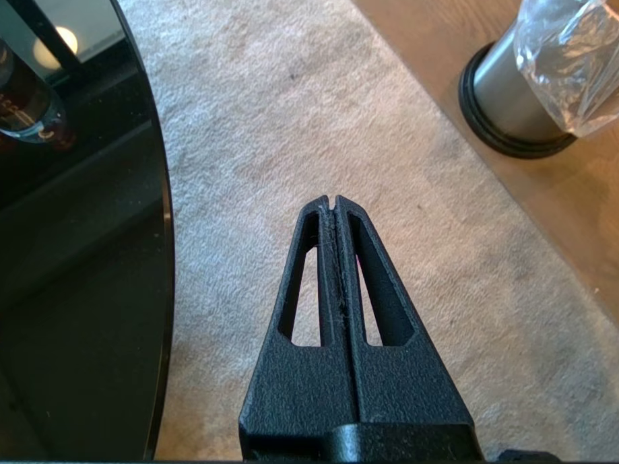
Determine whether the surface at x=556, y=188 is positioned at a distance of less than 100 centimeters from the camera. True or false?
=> true
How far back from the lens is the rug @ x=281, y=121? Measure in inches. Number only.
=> 30.1
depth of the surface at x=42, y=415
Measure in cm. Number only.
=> 23.1
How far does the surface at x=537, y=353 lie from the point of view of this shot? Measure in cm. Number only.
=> 70.7
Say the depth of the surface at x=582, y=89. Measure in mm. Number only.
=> 513
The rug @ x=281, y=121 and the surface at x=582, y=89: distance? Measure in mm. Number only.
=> 440
